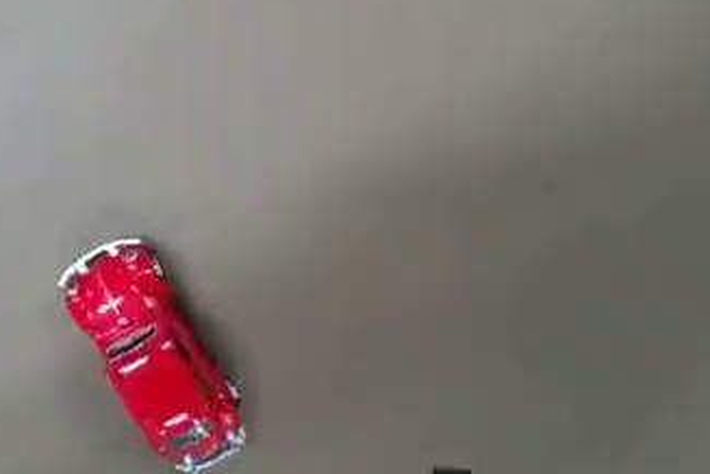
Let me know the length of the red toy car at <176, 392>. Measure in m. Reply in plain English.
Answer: Around 0.116 meters long.
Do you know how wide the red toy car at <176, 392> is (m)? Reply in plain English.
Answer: About 0.043 meters.
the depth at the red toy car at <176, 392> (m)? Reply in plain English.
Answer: 0.382 meters, roughly.
